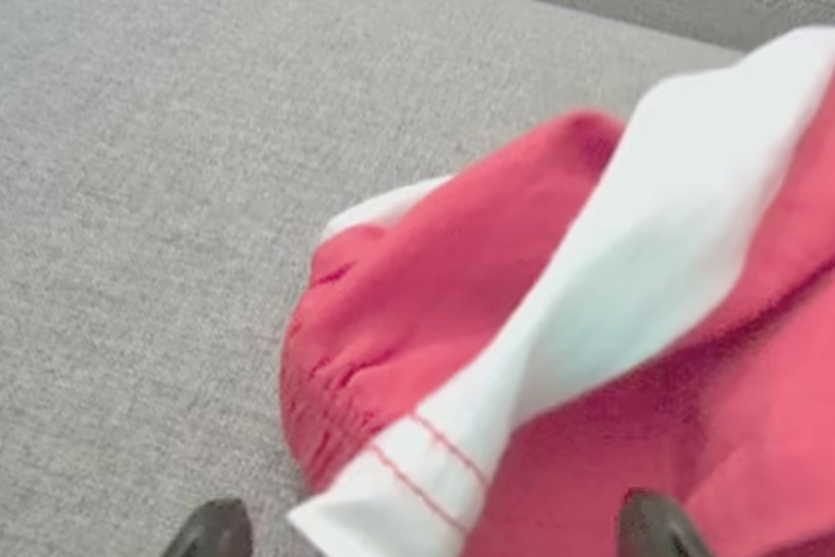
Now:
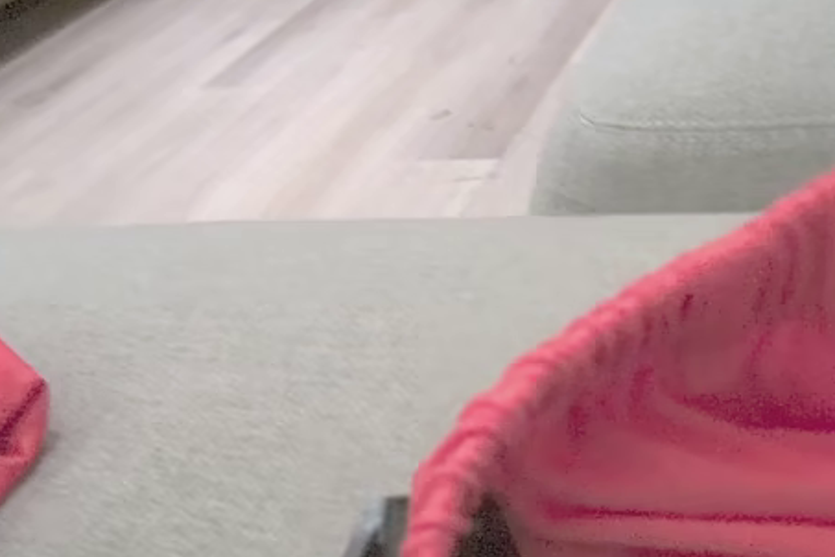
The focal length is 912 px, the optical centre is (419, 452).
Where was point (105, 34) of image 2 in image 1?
out of view
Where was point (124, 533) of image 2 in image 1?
out of view
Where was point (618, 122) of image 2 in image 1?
out of view
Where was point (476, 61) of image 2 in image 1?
out of view
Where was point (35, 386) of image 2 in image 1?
out of view
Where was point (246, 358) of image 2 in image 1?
out of view
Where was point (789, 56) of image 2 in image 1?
out of view
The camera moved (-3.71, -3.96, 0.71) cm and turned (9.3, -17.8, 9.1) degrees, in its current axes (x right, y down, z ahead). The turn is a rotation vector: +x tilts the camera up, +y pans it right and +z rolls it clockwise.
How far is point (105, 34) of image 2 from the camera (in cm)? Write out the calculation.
In image 1: out of view, so can't triangulate
Estimated depth ≈ 213.3 cm
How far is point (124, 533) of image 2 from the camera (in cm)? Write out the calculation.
In image 1: out of view, so can't triangulate
Estimated depth ≈ 24.5 cm
